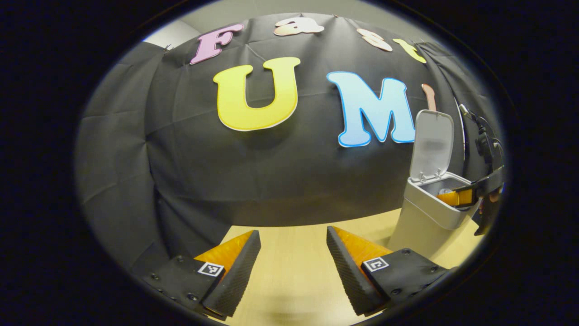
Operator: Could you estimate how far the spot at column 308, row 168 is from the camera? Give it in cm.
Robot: ~49.4 cm
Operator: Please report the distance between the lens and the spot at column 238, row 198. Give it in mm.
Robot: ~530 mm
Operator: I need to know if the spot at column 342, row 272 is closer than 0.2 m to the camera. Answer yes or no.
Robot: Yes
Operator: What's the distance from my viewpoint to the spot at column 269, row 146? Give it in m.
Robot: ~0.480 m
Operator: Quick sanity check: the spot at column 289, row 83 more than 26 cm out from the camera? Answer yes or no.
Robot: Yes
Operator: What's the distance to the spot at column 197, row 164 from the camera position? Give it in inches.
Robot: ~19.8 in
